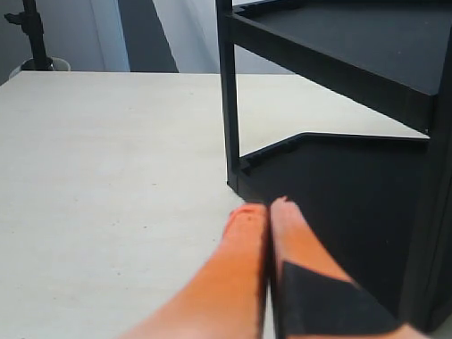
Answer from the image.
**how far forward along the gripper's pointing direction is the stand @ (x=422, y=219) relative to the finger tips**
11.8 cm

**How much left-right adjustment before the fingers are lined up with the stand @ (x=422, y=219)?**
right: 8.9 cm

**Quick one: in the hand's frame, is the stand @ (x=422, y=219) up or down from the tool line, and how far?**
down: 7.5 cm

